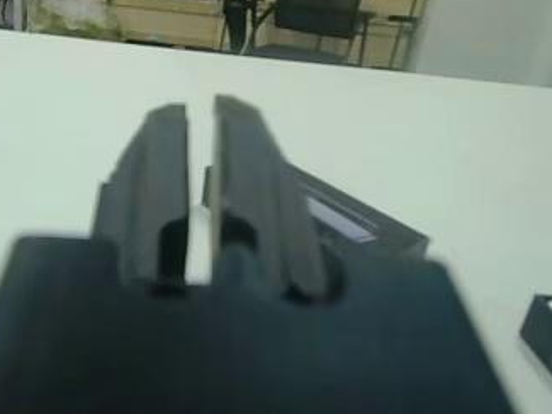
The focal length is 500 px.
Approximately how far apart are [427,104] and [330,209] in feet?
1.268

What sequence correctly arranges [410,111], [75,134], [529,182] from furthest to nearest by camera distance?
[410,111], [529,182], [75,134]

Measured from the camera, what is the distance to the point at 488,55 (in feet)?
8.836

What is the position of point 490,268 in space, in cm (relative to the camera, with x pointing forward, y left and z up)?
(28.0, -10.7, -3.0)

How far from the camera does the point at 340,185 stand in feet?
1.134

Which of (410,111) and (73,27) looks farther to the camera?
(73,27)

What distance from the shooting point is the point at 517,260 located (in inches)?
11.58

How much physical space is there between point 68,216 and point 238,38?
233.5cm

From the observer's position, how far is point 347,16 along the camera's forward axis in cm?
245.4

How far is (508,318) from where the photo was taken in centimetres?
24.3

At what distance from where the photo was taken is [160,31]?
8.665 feet

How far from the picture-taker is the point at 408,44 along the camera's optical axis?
2.803 meters

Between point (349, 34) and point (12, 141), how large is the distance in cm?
237.3

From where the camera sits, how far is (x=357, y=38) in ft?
8.920

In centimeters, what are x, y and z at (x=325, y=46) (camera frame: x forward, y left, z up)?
(256.9, -25.3, 82.2)

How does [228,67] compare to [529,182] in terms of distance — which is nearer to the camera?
[529,182]

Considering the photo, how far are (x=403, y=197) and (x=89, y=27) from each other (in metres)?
2.372

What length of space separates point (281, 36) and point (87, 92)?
2.214m

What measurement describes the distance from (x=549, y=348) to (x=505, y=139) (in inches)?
12.87

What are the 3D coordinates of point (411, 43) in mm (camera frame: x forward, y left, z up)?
(2779, -728, 888)

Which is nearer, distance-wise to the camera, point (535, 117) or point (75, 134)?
point (75, 134)

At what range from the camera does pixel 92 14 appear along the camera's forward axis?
7.656 feet

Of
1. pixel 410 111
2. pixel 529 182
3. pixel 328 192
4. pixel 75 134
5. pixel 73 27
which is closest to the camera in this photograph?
pixel 328 192
